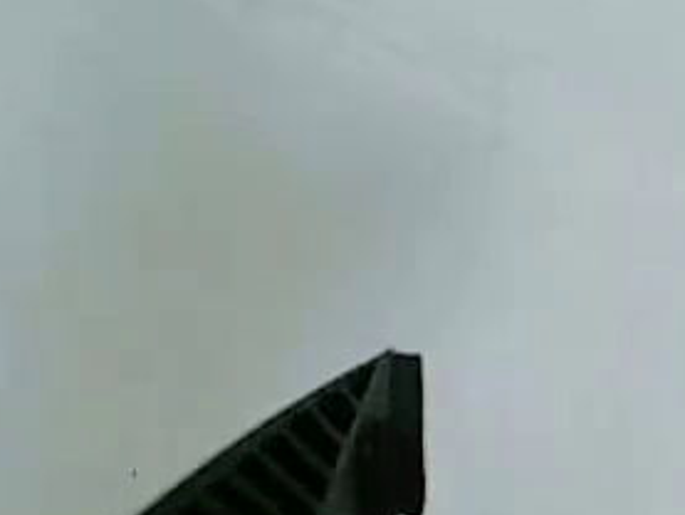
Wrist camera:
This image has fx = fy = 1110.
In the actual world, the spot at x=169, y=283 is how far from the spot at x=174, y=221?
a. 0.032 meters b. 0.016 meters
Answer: b
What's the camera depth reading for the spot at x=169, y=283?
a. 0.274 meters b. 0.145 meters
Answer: a
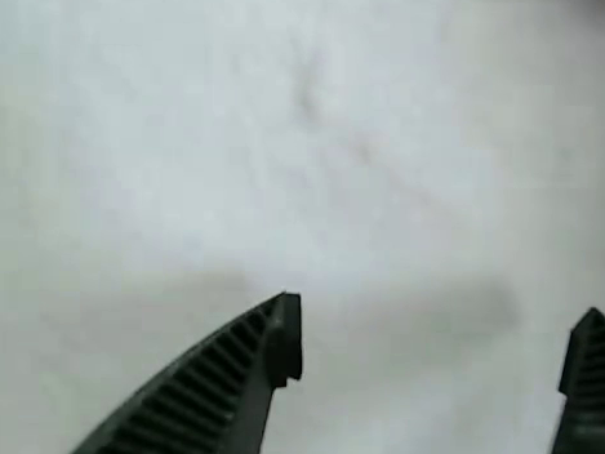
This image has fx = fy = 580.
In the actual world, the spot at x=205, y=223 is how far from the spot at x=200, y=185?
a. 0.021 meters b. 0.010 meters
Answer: b
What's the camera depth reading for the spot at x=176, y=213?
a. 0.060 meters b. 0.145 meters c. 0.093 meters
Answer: b
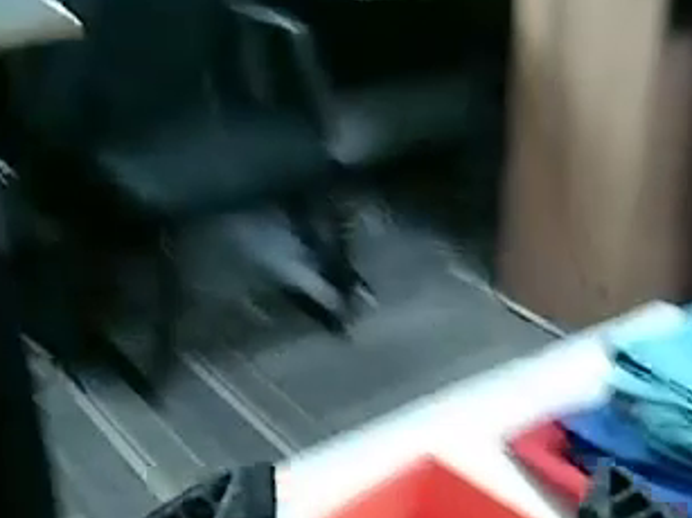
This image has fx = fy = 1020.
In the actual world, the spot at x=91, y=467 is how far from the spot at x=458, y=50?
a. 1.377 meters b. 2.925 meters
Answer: a
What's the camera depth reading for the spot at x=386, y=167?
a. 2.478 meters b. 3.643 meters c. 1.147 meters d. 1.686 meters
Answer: a
